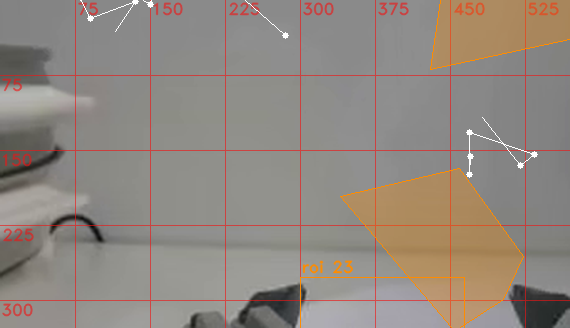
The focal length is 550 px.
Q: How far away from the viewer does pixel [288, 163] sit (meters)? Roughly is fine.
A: Its depth is about 0.63 metres.
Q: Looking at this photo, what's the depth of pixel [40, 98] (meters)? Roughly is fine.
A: Around 0.33 metres.
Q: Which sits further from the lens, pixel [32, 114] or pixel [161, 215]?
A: It would be pixel [161, 215].
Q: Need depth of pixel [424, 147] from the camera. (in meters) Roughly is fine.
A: About 0.59 metres from the camera.
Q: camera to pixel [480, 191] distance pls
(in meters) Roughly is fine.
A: I'd say 0.59 metres.
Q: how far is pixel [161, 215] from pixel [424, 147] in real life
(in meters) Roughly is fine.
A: 0.32 metres or so.
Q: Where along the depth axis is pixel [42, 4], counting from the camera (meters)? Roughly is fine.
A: I'd say 0.67 metres.
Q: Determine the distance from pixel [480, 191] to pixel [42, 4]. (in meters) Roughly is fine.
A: Around 0.53 metres, point to point.
